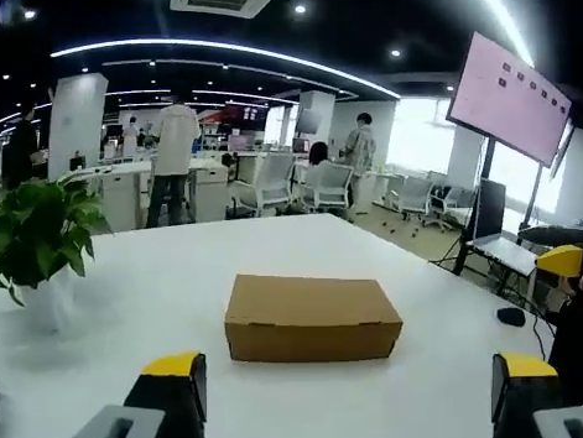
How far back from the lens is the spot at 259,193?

about 99.0 inches

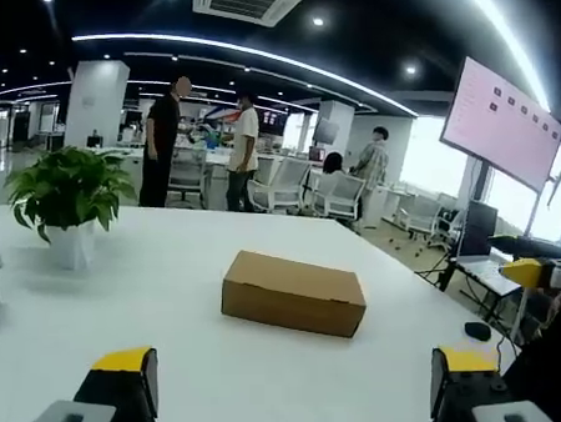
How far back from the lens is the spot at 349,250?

about 41.2 inches

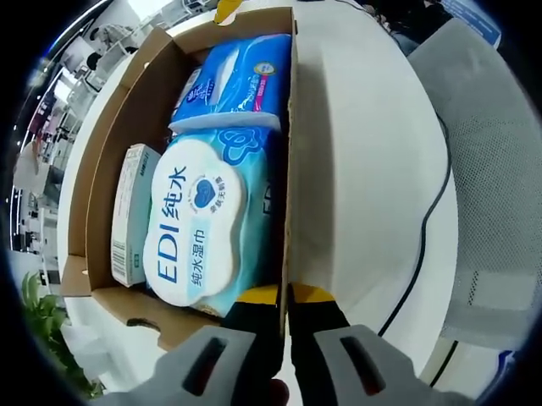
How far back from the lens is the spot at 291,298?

about 3.2 inches

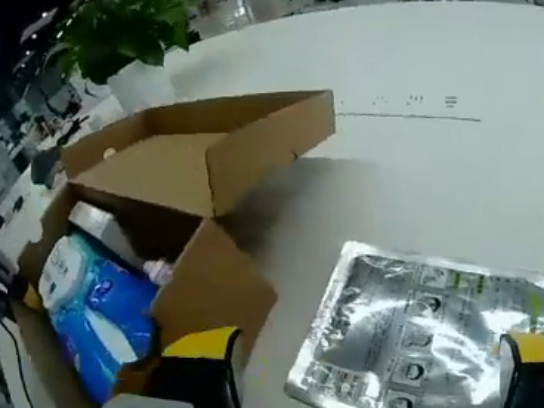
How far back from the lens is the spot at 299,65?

about 20.2 inches

